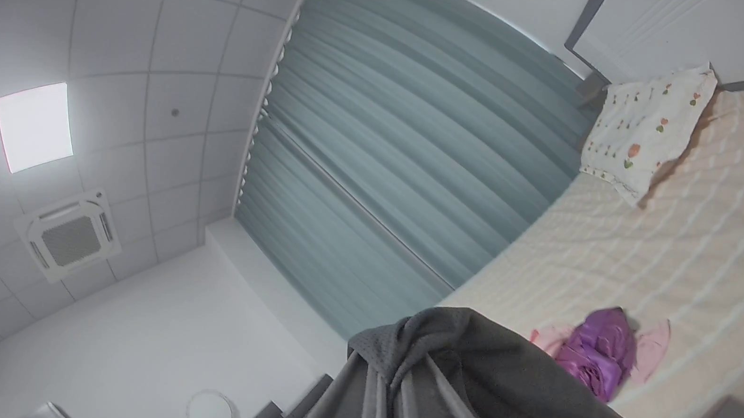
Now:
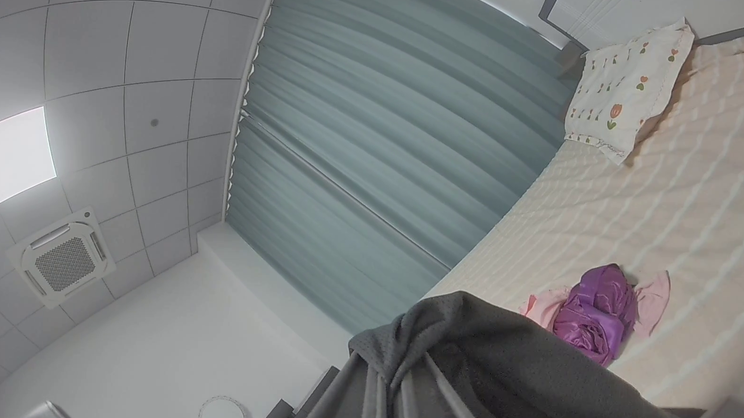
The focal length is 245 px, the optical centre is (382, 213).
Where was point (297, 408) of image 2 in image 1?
[286, 411]
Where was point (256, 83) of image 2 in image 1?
[278, 84]
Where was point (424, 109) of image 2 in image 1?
[442, 127]
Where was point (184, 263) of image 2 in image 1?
[189, 254]
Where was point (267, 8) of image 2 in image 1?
[296, 12]
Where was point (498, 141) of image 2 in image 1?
[514, 166]
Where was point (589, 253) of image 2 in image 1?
[595, 292]
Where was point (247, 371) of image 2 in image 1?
[240, 368]
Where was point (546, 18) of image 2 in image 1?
[571, 48]
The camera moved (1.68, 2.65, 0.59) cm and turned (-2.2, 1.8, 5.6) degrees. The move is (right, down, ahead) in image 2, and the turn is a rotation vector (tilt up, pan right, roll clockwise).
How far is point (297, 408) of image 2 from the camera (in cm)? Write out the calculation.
In image 1: (286, 411)
Lens distortion: too large to triangulate
Estimated depth ≈ 216.0 cm
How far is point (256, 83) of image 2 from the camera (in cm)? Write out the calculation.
In image 1: (278, 84)
Lens distortion: too large to triangulate
Estimated depth ≈ 208.7 cm
